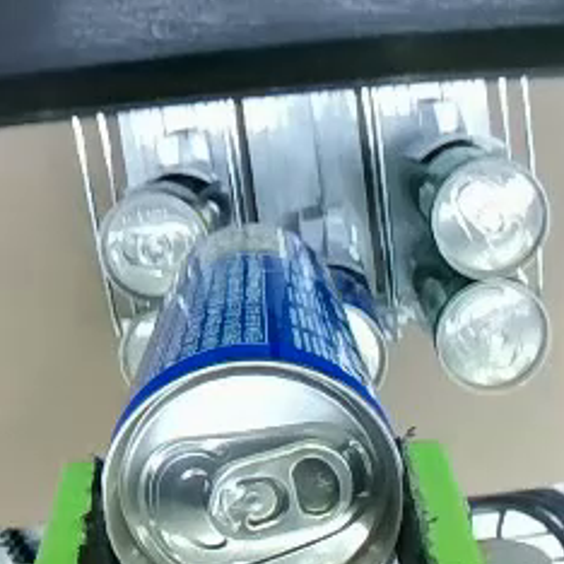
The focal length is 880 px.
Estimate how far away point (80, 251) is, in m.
0.530
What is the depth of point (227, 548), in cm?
13.0
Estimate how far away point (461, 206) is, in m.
0.355
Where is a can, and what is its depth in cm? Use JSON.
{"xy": [254, 461], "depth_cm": 12.9}
